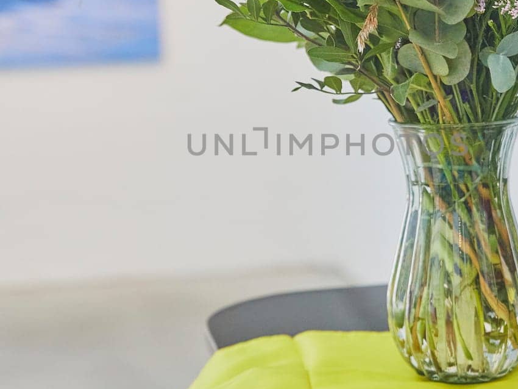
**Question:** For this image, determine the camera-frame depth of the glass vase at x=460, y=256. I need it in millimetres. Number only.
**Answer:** 1198

